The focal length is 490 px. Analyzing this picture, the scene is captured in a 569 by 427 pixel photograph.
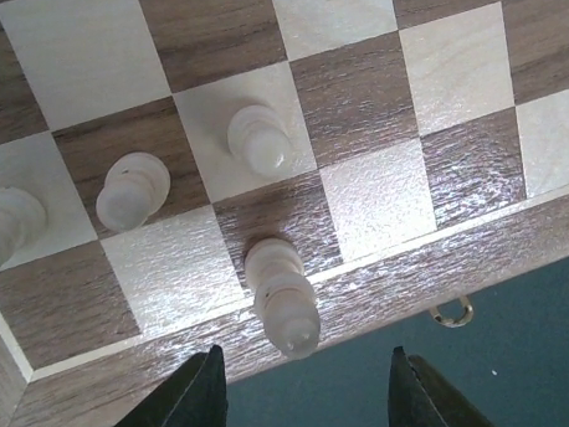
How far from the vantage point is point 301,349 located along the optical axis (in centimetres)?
10.2

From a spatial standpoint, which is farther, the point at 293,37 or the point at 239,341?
the point at 239,341

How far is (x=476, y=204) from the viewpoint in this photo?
0.146 m

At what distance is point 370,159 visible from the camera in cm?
13.6

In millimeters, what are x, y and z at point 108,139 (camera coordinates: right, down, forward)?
(-44, -18, 123)

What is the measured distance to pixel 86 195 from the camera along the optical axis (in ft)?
0.412

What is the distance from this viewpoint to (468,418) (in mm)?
64

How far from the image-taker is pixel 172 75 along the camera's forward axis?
12.1 centimetres

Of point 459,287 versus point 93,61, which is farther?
point 459,287

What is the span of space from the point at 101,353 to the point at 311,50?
0.331 feet

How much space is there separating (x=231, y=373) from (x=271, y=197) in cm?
5.6

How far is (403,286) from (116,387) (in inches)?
3.54

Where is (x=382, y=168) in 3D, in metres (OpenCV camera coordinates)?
(0.028, -0.013, 0.137)

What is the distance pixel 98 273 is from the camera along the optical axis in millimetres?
132

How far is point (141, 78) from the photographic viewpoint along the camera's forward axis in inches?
4.71

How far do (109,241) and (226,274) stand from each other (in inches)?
1.27

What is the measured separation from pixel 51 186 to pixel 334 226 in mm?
75

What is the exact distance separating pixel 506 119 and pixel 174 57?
0.094 m

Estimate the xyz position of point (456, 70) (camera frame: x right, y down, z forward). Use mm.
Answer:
(48, -40, 132)

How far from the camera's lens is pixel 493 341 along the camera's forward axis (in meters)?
0.191

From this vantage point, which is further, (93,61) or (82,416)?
(82,416)
